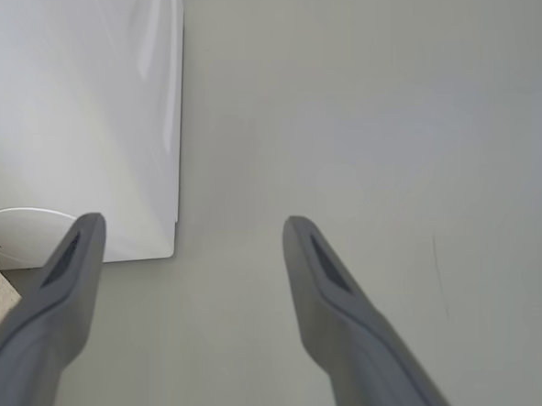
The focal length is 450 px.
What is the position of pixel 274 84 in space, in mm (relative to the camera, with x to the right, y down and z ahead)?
(5, -141, 538)

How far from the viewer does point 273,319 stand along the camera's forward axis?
1.310 ft

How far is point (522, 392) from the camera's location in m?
0.37

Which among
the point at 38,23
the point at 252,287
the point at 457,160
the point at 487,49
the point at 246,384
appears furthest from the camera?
the point at 487,49

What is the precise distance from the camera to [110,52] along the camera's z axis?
0.820 ft

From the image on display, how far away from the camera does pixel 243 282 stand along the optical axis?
416 mm

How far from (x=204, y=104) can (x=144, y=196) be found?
0.23m

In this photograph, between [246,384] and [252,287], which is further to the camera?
[252,287]

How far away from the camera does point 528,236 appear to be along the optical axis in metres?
0.43

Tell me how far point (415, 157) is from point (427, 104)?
0.238ft

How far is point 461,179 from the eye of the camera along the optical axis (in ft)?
1.51

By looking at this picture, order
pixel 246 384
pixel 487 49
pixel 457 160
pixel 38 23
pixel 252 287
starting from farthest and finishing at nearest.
pixel 487 49 → pixel 457 160 → pixel 252 287 → pixel 246 384 → pixel 38 23

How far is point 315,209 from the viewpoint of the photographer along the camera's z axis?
45.1 centimetres

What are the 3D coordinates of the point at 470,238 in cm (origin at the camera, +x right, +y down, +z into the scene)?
(16.8, 2.9, 43.1)

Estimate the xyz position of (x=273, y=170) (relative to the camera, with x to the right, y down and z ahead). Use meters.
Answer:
(0.002, -0.034, 0.477)

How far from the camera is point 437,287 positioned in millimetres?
410

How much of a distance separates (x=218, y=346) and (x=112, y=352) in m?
0.09

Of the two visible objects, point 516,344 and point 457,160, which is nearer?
point 516,344

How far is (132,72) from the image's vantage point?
29.7cm

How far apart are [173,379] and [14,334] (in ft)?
1.12

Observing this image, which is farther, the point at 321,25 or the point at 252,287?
the point at 321,25

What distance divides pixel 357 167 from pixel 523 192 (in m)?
0.14

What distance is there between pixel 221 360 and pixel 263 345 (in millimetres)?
37
